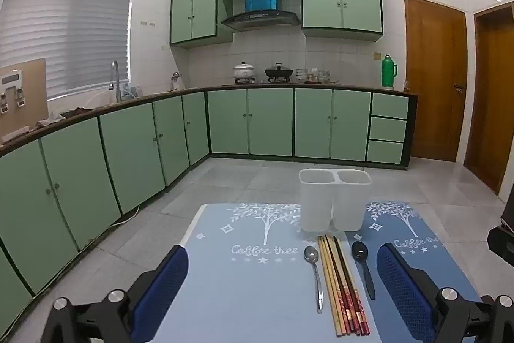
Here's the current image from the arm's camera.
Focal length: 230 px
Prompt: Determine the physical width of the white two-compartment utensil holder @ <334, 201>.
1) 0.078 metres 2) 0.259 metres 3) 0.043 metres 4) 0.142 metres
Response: 4

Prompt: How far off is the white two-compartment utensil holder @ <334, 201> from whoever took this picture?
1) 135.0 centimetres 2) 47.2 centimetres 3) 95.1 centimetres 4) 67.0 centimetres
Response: 2

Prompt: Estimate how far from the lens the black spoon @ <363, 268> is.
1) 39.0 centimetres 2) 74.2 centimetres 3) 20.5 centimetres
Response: 1

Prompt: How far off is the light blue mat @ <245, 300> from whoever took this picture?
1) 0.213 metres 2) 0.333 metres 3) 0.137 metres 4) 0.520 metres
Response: 2

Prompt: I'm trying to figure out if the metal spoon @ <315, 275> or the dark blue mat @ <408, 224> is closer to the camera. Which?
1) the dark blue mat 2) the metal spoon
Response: 2

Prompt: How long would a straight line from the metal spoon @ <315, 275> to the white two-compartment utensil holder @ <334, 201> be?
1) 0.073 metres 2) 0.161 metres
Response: 2

